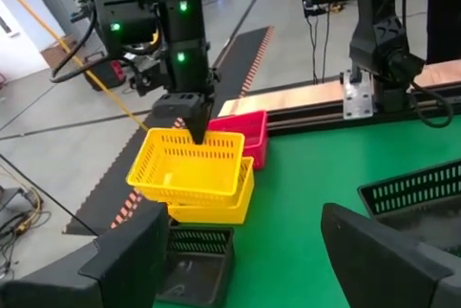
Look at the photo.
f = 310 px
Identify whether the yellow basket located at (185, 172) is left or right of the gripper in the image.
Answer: Pretty sure it's left.
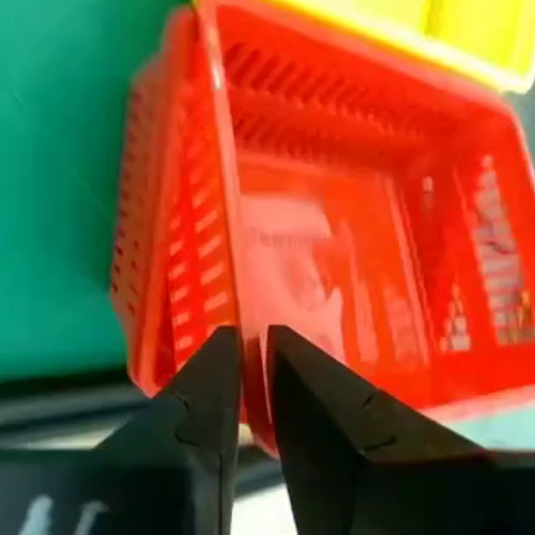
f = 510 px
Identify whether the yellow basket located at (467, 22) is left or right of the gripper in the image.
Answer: Pretty sure it's right.
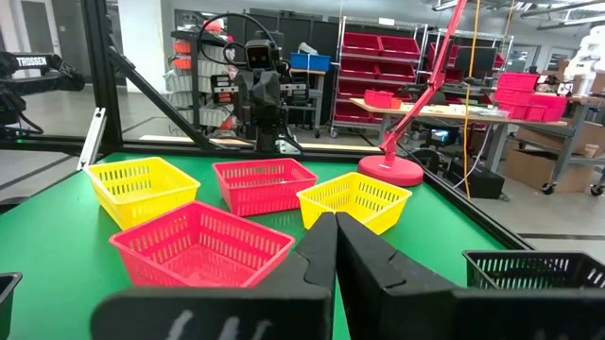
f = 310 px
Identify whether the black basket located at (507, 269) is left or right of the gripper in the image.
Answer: Pretty sure it's right.
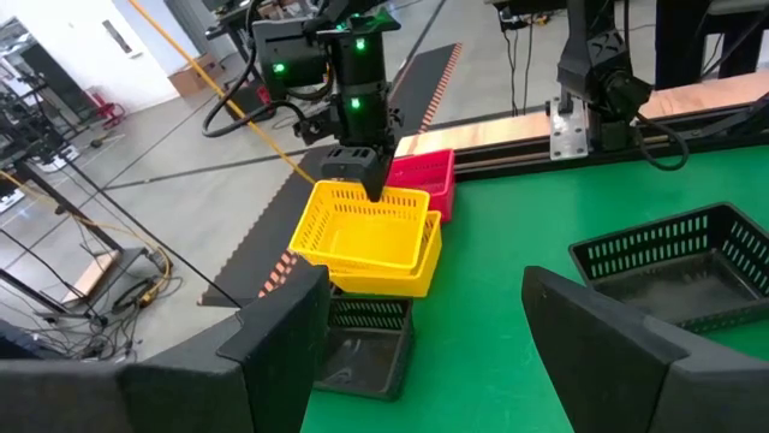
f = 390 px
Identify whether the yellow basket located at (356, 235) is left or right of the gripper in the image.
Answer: Pretty sure it's left.
